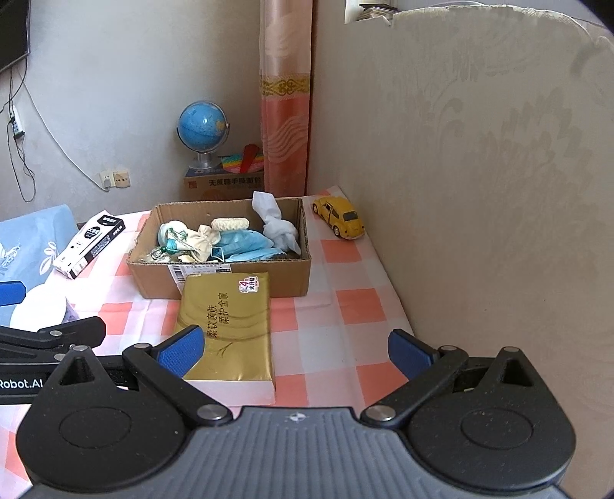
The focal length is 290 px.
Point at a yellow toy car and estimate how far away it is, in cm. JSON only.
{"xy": [337, 212], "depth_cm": 45.9}
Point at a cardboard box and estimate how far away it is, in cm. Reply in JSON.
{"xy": [288, 276], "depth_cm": 33.7}
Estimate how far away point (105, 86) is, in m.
0.893
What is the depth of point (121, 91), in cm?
93.7
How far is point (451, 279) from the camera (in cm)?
25.8
